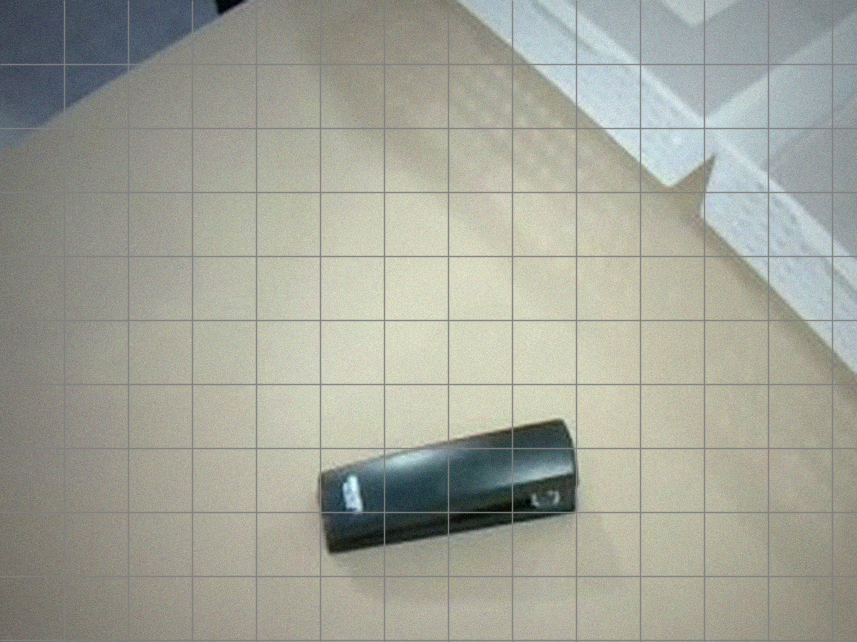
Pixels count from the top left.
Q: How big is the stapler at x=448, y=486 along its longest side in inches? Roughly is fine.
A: The estimate for the length of the stapler at x=448, y=486 is 5 in.
